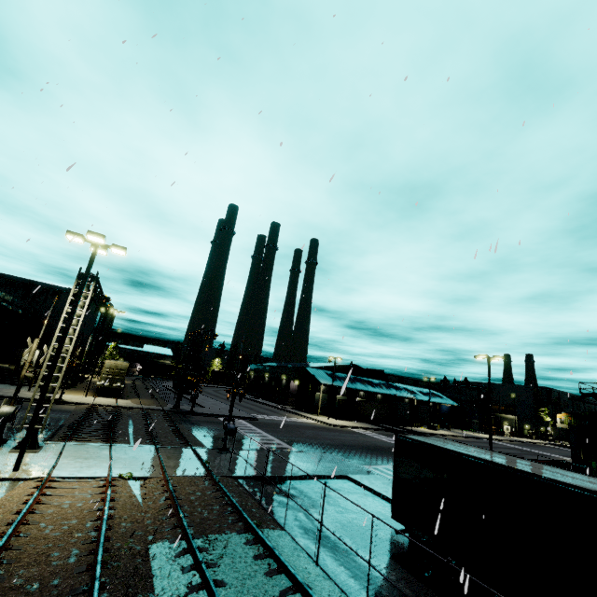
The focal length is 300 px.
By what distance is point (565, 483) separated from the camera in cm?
703

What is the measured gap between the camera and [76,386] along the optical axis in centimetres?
4141

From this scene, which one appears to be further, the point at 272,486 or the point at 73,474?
the point at 272,486

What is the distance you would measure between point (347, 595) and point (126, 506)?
766cm

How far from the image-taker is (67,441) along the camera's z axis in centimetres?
1622

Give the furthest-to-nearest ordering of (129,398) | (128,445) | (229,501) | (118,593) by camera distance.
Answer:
(129,398)
(128,445)
(229,501)
(118,593)

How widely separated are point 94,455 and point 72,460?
1.16 meters

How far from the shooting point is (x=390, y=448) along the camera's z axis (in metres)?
31.6

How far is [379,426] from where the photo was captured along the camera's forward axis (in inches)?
1924

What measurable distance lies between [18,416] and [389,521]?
985 inches

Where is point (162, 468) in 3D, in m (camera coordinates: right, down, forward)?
(-6.42, 8.06, 14.12)

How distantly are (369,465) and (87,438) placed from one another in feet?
62.3

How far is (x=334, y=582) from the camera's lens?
7.95m

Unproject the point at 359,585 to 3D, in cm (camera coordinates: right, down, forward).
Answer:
(167, 783, 815)

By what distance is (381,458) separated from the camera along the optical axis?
84.3 ft

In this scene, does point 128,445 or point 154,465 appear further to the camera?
point 128,445

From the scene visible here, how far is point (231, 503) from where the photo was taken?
11.5m

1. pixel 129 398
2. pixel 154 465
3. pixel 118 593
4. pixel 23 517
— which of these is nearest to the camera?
pixel 118 593

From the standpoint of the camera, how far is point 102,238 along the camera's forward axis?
523 inches

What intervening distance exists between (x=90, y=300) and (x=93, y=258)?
10.0 meters

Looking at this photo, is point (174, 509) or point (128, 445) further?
point (128, 445)

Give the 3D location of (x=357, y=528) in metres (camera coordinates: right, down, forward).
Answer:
(2.44, 9.45, 12.27)

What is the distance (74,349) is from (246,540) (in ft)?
207
